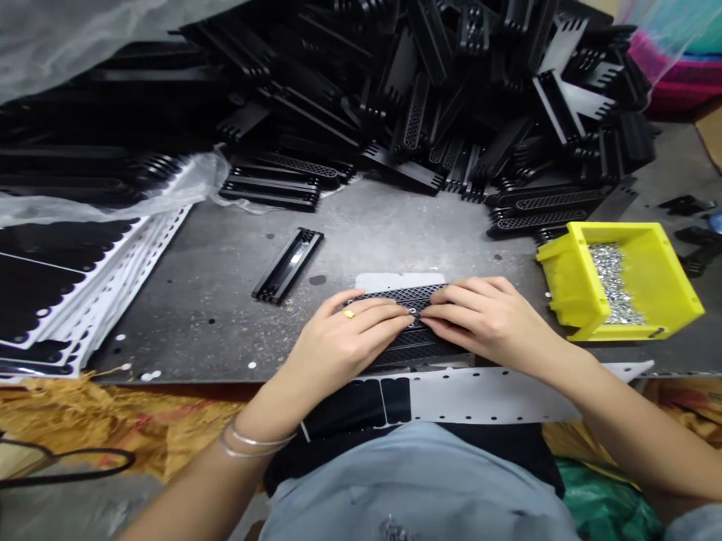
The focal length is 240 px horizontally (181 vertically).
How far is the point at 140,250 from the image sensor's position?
12.90 inches

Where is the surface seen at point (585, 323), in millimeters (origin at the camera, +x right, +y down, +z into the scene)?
(249, 78, 239)

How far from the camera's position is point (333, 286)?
320 millimetres

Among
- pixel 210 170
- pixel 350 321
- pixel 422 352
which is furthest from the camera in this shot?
pixel 210 170

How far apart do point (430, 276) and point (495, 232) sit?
0.451ft

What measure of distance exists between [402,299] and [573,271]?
20.8 cm

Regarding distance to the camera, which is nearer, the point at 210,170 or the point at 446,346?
the point at 446,346

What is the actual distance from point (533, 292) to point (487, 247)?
104 millimetres

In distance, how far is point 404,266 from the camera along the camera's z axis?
1.066 feet

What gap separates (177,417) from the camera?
34.5 centimetres

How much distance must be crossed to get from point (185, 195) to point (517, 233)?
0.435m

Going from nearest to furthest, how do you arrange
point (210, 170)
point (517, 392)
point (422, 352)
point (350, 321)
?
point (350, 321) → point (422, 352) → point (517, 392) → point (210, 170)

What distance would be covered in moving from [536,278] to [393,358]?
246 mm

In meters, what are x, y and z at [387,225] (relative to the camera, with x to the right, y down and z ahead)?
(0.040, -0.087, 0.351)

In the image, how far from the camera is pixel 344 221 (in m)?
0.354

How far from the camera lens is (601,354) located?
0.915 ft

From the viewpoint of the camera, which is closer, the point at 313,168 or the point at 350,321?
the point at 350,321

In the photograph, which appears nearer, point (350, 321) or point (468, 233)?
point (350, 321)

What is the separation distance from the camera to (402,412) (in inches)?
12.55

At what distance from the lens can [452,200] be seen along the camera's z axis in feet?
1.199

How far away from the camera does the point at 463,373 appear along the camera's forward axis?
10.29 inches

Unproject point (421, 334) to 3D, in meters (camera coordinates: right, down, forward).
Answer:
(0.067, 0.094, 0.258)

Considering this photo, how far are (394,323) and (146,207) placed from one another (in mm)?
311
